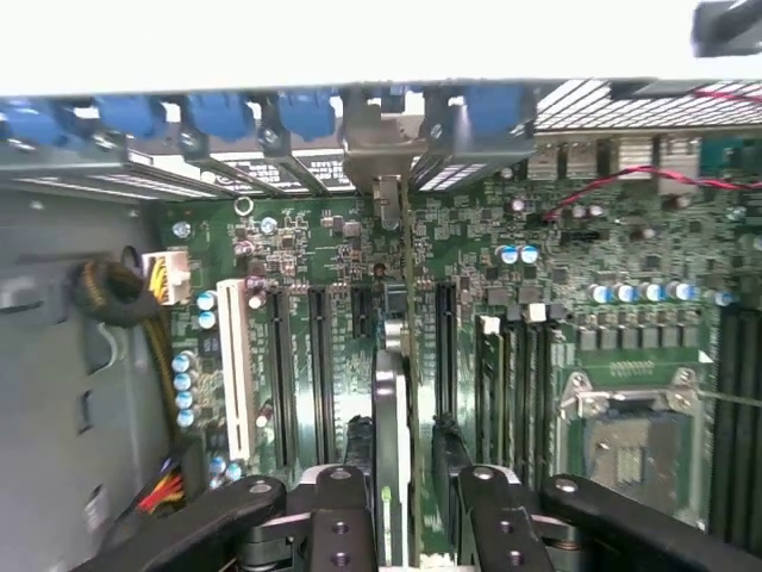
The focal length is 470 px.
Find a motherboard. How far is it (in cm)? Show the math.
Position in the image: (564, 336)
Endpoints: (175, 379), (721, 330)
Size in pixels = √((721 - 175)² + (379 - 330)²) = 548 px
Real size ≈ 27.2 cm
Distance from the camera = focal length · real size / size in pixels = 470 · 27.2 / 548 = 23.3 cm
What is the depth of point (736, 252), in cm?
23.1
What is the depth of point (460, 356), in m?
0.234
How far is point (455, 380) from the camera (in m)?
0.233
